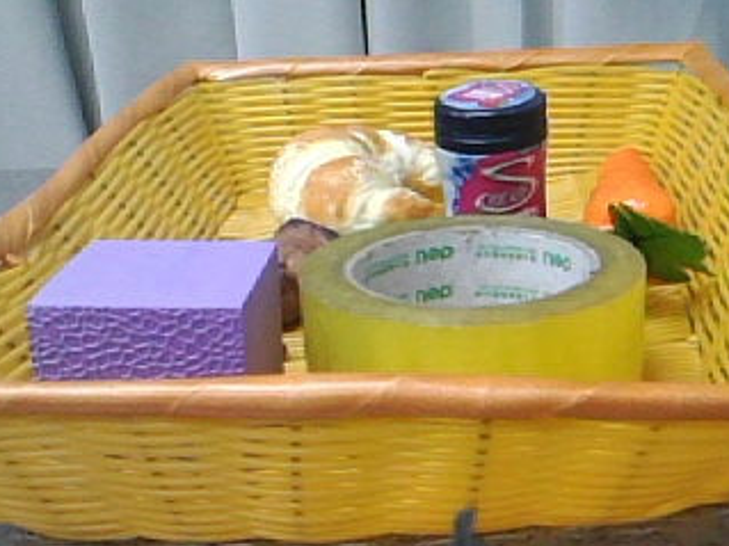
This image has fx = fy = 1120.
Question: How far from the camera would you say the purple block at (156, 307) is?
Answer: 31 centimeters

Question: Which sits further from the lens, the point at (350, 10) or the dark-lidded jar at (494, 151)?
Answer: the point at (350, 10)

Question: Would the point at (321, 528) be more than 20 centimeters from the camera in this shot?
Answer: yep

